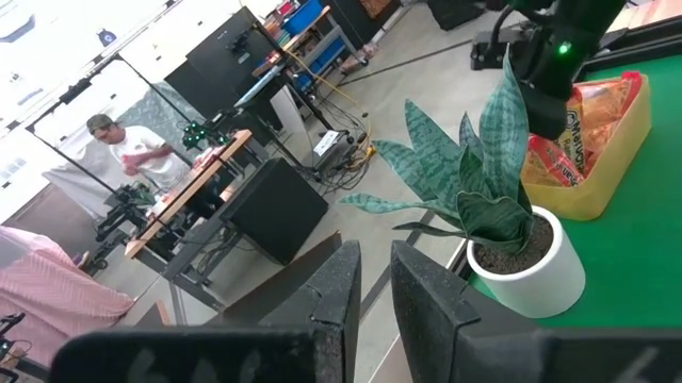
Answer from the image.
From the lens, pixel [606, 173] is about 0.37 m away.
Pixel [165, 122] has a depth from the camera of 3.88 m.
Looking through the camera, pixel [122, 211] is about 2.79 m away.
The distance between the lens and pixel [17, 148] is 3.46 m.
